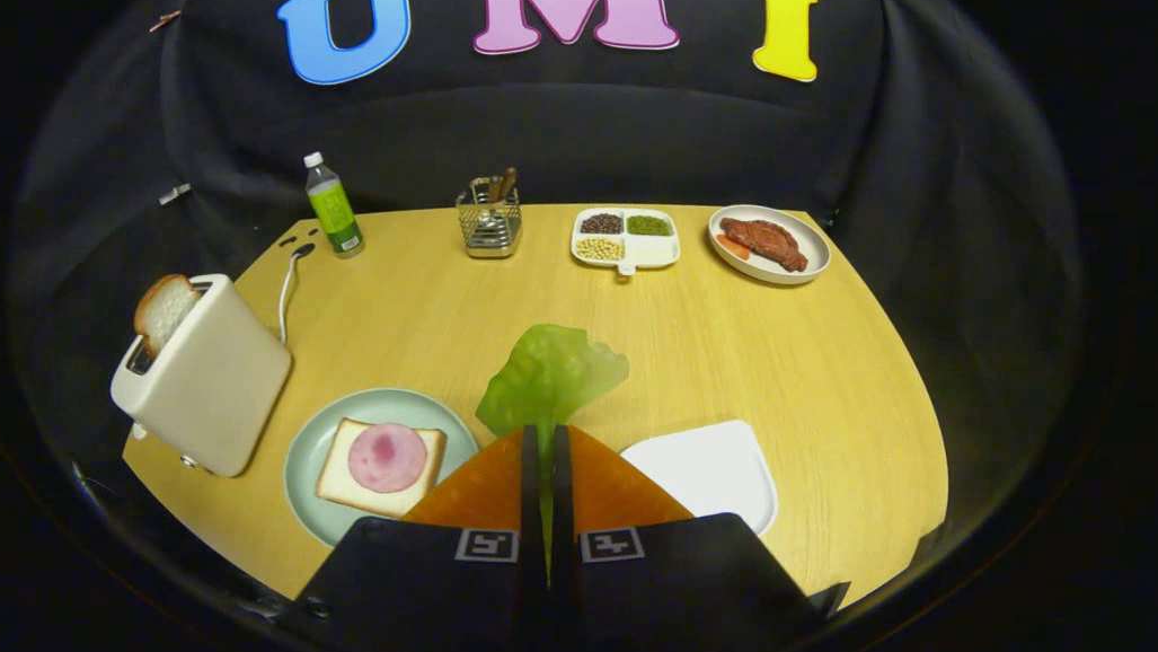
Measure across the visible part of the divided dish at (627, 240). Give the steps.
True size ≈ 16.3 cm
Edges: (571, 242), (679, 242)
Size in the image = 679 - 571 = 108 px
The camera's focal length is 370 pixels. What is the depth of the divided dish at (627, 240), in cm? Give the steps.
Distance from the camera = focal length * true size / size in the image = 370 * 16.3 / 108 = 55.8 cm
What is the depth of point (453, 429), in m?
0.301
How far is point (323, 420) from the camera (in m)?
0.298
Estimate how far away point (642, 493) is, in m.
0.089
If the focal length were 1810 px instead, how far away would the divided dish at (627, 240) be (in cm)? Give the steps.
Distance from the camera = focal length * true size / size in the image = 1810 * 16.3 / 108 = 273.2 cm
